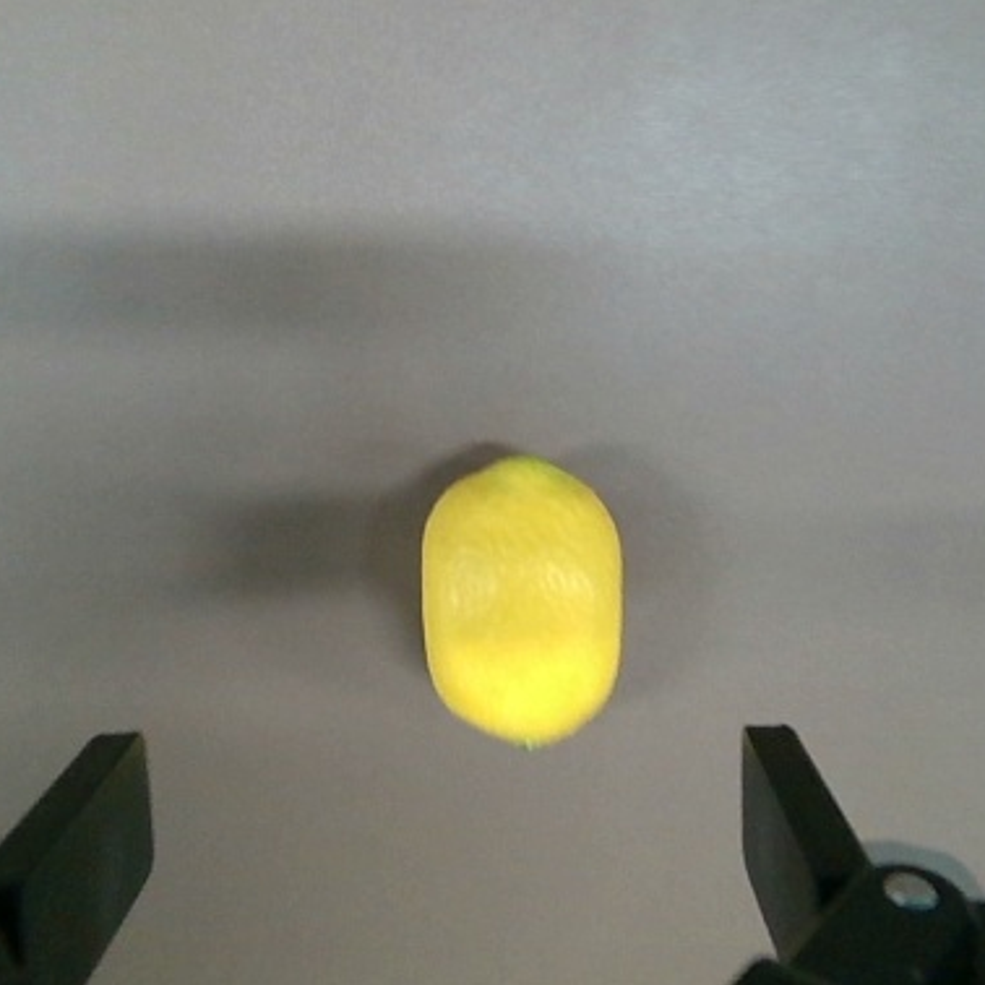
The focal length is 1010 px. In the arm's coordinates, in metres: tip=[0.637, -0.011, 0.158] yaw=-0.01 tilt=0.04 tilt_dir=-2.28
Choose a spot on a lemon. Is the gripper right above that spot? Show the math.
Lemon: at (522, 553)
Where the gripper would land: (480, 537)
Offset right in the image ≈ 0.012 m
Offset up in the image ≈ -0.004 m
Image right, in the arm's axes = (cos(yaw), sin(yaw)) = (cos(-0.01), sin(-0.01)) = (1.000, -0.010)
Image up, in the arm's axes = (-sin(yaw), cos(yaw)) = (0.010, 1.000)
Move = offset right × image right + offset up × image up = 0.012 × (1.000, -0.010) + (-0.004) × (0.010, 1.000) = (0.012, -0.004) m
Target = tip + move = (0.637, -0.011) + (0.012, -0.004) = (0.649, -0.015) m
Length of the move = √(0.012² + (-0.004)²) = 0.013 m
Lined up (within 0.02 m)? 0.013 < 0.02, so yes
